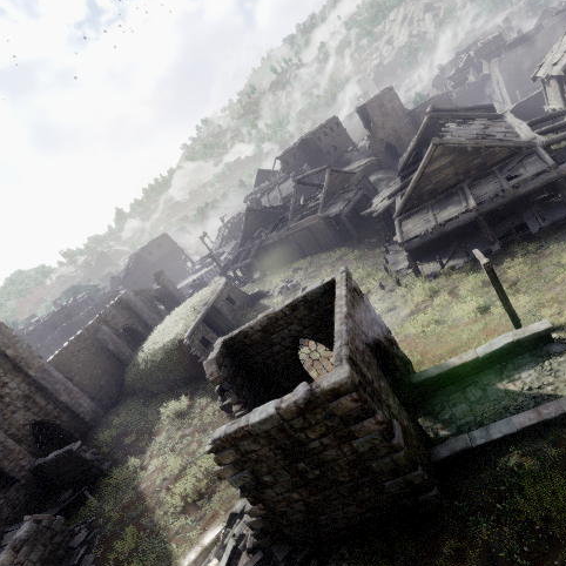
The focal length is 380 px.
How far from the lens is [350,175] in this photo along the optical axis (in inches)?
1501

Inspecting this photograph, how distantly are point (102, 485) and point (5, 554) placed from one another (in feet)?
17.1

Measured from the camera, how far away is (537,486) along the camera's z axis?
7.36m

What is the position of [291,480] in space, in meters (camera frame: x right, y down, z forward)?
(0.28, 5.09, 9.61)

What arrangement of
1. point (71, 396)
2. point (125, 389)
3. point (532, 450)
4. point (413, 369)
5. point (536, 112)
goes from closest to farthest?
point (532, 450) < point (413, 369) < point (71, 396) < point (125, 389) < point (536, 112)

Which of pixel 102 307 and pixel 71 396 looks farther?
pixel 102 307

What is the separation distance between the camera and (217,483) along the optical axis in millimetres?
16143

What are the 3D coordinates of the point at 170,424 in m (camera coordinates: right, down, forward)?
(-6.13, 7.93, 21.66)

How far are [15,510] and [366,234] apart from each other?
30333 millimetres

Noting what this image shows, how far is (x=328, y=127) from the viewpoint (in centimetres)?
6517

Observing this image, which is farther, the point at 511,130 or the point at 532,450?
the point at 511,130

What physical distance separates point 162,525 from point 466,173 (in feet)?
76.6

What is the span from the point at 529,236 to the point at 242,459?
19.3 m

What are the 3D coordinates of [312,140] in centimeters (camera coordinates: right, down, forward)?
(534, -2375, 6268)

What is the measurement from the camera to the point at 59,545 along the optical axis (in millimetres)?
15794

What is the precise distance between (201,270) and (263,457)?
5572 centimetres

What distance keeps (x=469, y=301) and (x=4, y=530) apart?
25.0 metres

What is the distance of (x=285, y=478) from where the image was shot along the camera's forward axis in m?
9.60

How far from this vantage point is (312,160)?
212 feet

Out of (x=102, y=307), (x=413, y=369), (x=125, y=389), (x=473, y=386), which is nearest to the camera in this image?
(x=473, y=386)

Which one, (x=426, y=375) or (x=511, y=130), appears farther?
(x=511, y=130)

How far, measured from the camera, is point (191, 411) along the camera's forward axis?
21874 millimetres

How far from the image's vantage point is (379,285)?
24.0 m
